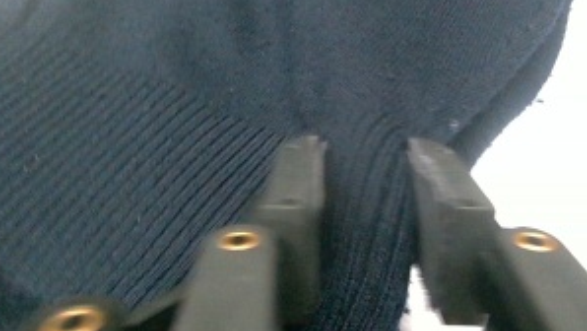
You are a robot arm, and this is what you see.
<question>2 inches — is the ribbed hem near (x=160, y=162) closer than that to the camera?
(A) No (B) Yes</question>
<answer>(A) No</answer>
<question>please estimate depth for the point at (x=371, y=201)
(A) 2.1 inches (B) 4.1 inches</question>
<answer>(B) 4.1 inches</answer>
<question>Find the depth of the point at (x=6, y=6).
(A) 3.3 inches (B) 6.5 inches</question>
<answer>(B) 6.5 inches</answer>
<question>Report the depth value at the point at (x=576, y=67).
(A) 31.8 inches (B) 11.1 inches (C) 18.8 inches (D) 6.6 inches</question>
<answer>(D) 6.6 inches</answer>
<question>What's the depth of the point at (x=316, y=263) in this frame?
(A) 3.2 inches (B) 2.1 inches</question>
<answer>(A) 3.2 inches</answer>
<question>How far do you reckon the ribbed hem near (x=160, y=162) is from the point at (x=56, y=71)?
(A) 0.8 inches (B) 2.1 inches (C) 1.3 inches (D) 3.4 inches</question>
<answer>(B) 2.1 inches</answer>
